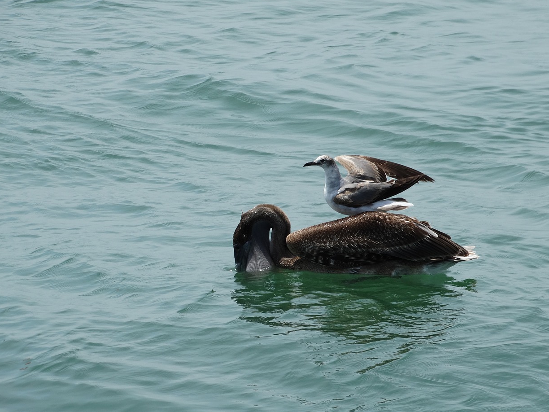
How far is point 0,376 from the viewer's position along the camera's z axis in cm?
1218

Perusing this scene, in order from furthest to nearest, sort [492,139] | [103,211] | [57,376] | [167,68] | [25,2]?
[25,2], [167,68], [492,139], [103,211], [57,376]

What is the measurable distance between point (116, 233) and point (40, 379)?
6.03 meters

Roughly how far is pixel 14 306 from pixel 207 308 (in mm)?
1705

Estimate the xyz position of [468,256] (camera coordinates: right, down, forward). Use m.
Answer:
(1.86, 0.48, 15.69)

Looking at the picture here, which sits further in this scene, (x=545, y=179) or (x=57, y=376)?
(x=545, y=179)

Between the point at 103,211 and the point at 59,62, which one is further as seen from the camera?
the point at 59,62

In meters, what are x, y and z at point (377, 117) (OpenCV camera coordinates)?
(1.61, -1.37, 25.59)

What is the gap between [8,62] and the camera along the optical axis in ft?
103

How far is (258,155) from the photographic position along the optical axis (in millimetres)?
23202

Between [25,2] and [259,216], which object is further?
[25,2]

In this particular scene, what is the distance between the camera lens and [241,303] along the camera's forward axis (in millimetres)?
15010

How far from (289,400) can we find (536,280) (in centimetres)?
464

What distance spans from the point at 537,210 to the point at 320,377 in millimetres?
7691

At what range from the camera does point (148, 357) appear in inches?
497

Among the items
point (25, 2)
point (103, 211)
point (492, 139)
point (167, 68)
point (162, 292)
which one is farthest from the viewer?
point (25, 2)

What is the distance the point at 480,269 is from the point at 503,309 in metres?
2.05

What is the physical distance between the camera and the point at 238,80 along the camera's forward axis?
29.0 metres

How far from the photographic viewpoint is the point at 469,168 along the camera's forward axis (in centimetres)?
2185

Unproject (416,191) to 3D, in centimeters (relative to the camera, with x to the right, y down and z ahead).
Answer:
(180, -18, 2078)

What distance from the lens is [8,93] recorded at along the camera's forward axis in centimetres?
2775

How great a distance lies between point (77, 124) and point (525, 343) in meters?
14.0

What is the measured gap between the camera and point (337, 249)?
53.3 ft
